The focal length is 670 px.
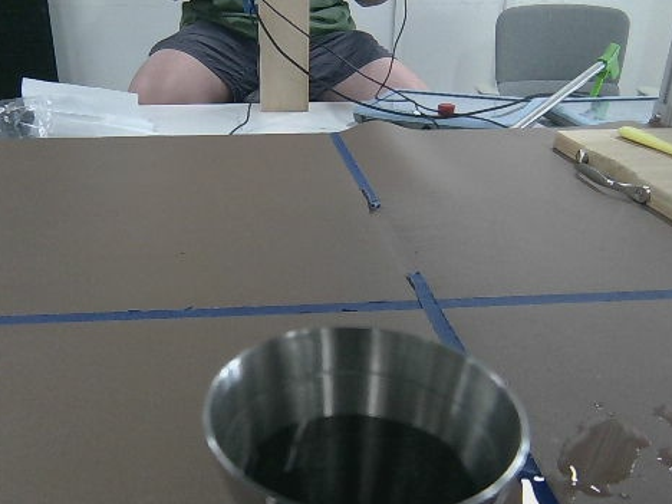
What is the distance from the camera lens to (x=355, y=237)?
470 millimetres

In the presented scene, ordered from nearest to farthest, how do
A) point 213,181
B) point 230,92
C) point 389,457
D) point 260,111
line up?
point 389,457
point 213,181
point 260,111
point 230,92

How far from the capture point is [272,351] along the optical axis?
0.582ft

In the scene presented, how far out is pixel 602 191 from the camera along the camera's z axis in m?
0.57

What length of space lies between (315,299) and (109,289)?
123 millimetres

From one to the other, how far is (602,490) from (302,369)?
142 mm

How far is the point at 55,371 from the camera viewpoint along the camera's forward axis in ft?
1.02

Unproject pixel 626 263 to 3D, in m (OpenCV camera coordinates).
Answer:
(0.185, 0.008, 0.439)

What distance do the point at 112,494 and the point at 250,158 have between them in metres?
0.44

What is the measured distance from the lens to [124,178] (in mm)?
582

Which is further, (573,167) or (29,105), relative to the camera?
(29,105)

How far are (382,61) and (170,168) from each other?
1.05 m

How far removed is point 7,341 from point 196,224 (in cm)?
18.0

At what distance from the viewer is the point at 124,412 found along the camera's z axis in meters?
0.28

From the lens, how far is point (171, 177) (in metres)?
0.59

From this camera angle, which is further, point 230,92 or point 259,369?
point 230,92

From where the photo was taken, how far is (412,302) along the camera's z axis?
38.4 cm

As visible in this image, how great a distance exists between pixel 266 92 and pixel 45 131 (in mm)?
448

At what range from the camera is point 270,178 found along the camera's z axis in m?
0.59

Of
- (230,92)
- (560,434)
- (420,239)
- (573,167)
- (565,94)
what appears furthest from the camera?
(230,92)

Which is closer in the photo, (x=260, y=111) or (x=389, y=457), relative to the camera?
(x=389, y=457)

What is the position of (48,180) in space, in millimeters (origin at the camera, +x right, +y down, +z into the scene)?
(-253, -63, 574)

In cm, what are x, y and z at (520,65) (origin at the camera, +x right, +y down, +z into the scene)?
(62.6, -63.5, 235.3)
